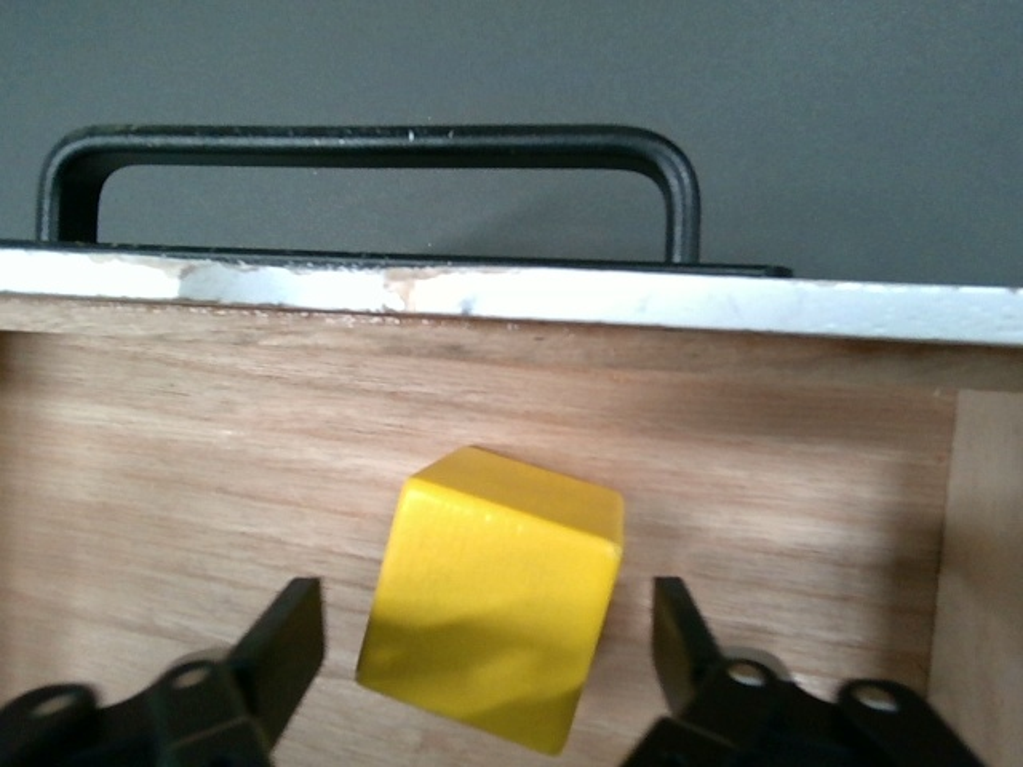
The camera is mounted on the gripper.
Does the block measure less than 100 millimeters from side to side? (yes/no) Yes
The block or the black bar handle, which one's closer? The block
